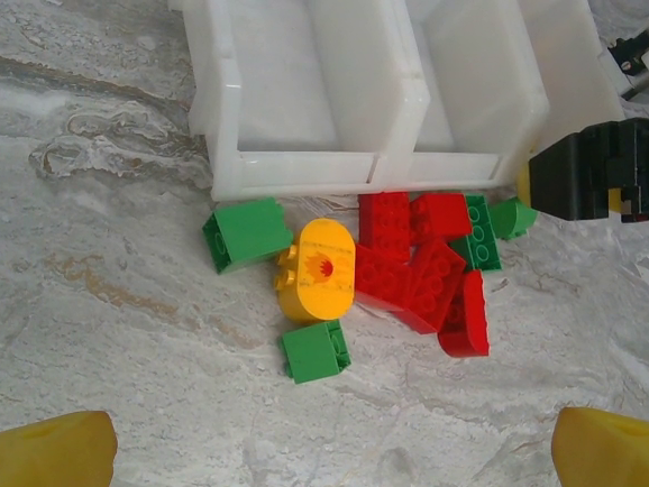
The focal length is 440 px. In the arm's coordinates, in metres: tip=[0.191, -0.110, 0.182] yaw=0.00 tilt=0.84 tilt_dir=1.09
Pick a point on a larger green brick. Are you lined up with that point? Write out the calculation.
Larger green brick: pixel (478, 247)
Spot straight below the gripper: (187, 409)
Offset right in the picture ≈ 0.203 m
Offset up in the picture ≈ 0.116 m
Picture right, in the arm's axes = (cos(yaw), sin(yaw)) = (cos(0.00), sin(0.00)) = (1.000, 0.000)
Picture up, in the arm's axes = (-sin(yaw), cos(yaw)) = (0.000, 1.000)
Move = offset right × picture right + offset up × picture up = 0.203 × (1.000, 0.000) + 0.116 × (0.000, 1.000) = (0.203, 0.116) m
Target = tip + move = (0.191, -0.110) + (0.203, 0.116) = (0.394, 0.006) m
Distance to move = √(0.203² + 0.116²) = 0.234 m
Lined up (within 0.02 m)? 0.234 ≥ 0.02, so no
